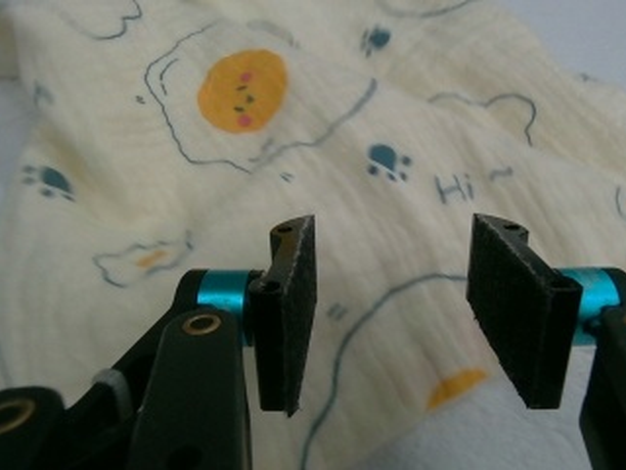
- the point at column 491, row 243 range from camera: 9 centimeters
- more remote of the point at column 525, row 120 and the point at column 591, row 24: the point at column 591, row 24
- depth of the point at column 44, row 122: 16 centimeters
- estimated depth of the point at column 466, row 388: 12 centimeters
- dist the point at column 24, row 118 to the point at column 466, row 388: 19 centimeters
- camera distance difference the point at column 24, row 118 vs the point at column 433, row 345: 6 centimeters
